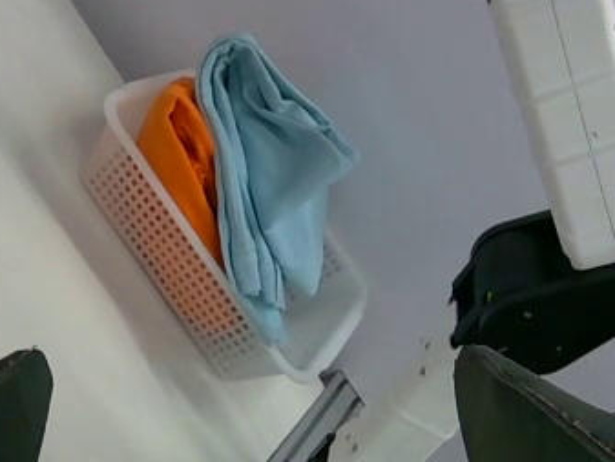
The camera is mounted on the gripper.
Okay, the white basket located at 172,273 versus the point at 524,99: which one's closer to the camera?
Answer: The point at 524,99.
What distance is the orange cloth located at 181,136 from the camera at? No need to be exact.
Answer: 678 millimetres.
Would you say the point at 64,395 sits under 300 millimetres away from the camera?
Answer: No.
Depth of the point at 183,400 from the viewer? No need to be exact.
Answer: 698 millimetres.
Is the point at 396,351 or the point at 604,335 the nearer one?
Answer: The point at 604,335.
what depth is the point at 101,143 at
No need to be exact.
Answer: 696 millimetres.
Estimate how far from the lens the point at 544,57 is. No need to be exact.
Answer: 380 millimetres.
